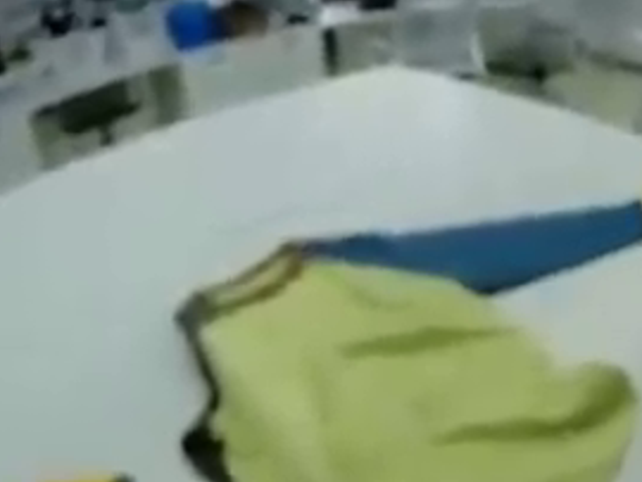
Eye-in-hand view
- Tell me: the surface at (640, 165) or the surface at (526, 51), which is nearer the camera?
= surface at (640, 165)
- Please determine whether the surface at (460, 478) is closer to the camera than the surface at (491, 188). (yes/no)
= Yes.
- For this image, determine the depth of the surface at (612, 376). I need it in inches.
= 12.8
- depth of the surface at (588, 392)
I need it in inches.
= 12.7
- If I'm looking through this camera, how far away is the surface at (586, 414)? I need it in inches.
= 12.5
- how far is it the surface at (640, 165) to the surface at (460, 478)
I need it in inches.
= 24.8
